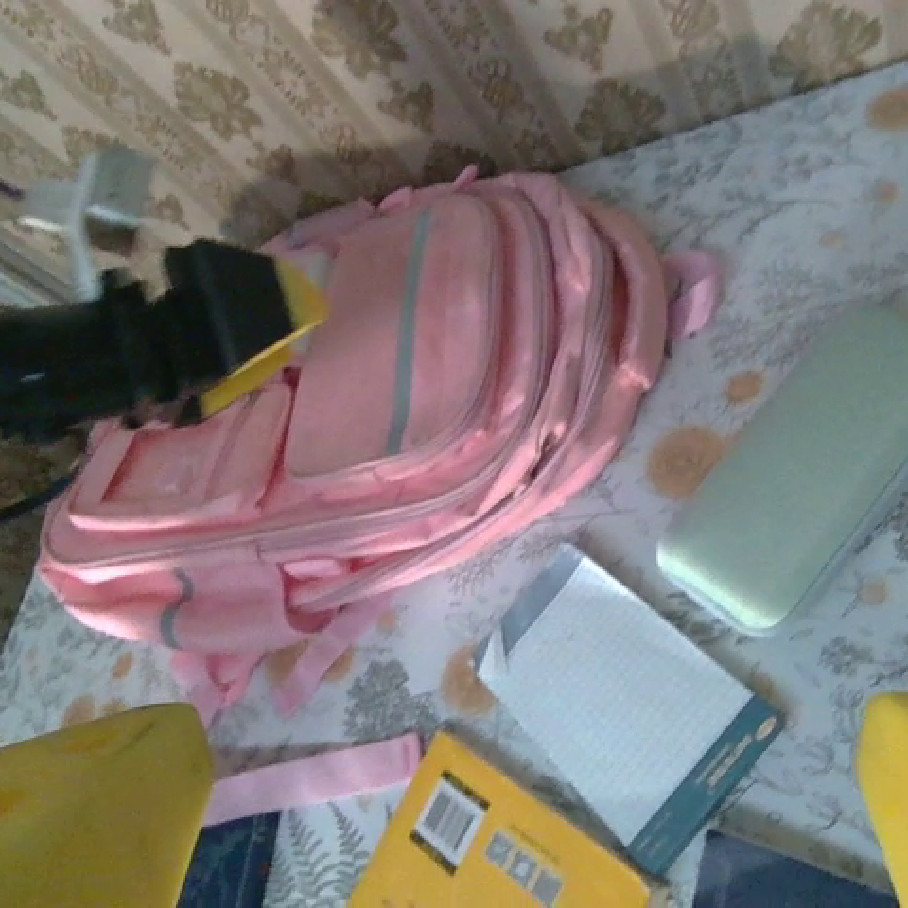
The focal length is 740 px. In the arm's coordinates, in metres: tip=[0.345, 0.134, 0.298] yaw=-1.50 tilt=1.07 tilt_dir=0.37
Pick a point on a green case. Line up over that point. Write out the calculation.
Green case: pixel (818, 464)
Where the gripper would land: (847, 850)
Gap right in the image ≈ 0.029 m (as if seen from straight overhead; perspective puts the point's pixel left of the landing spot)
Gap up in the image ≈ 0.153 m
Image right, in the arm's axes = (cos(yaw), sin(yaw)) = (cos(-1.50), sin(-1.50)) = (0.071, -0.997)
Image up, in the arm's axes = (-sin(yaw), cos(yaw)) = (0.997, 0.071)
Move = gap right * image right + gap up * image up = 0.029 * (0.071, -0.997) + 0.153 * (0.997, 0.071) = (0.155, -0.018) m
Goal = tip + move = (0.345, 0.134) + (0.155, -0.018) = (0.500, 0.116) m
Length of the move = sqrt(0.155^2 + (-0.018)^2) = 0.156 m
Lined up before the move (within 0.02 m)? 0.156 >= 0.02, so no
